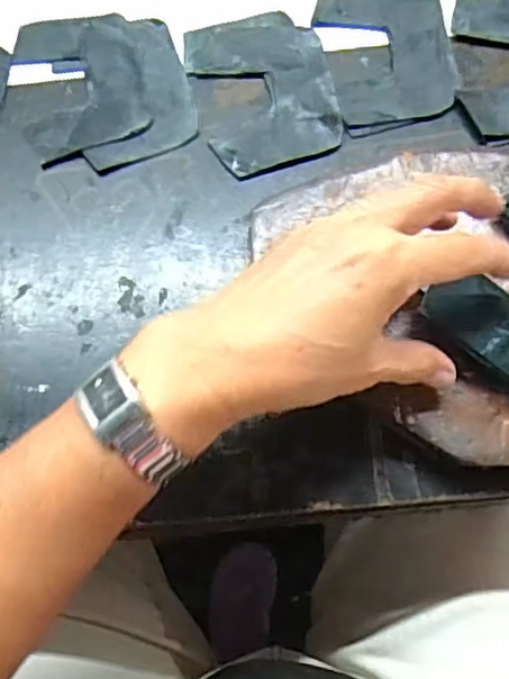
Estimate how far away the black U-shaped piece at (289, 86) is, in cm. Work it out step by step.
Edge pixels: (242, 19), (288, 164)
Actual size ~ 9.3 cm
Size in pixels = sqrt((288 - 242)**2 + (164 - 19)**2) = 152 px
Focal length ~ 660 px
Depth = focal length * actual size / size in pixels = 660 * 9.3 / 152 = 40.4 cm
